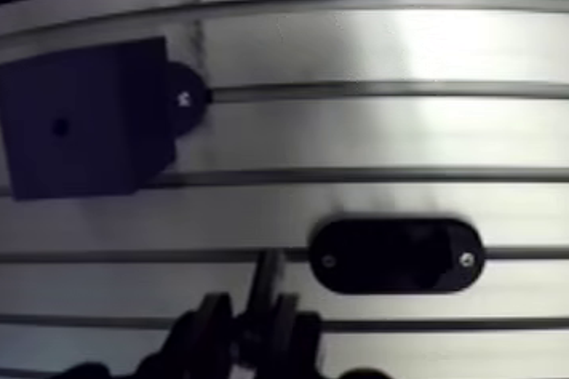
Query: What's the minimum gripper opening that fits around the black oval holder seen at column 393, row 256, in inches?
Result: 1.8 in
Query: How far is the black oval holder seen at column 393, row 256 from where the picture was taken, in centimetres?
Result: 35.1 cm
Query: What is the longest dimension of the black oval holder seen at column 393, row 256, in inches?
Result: 4.1 in
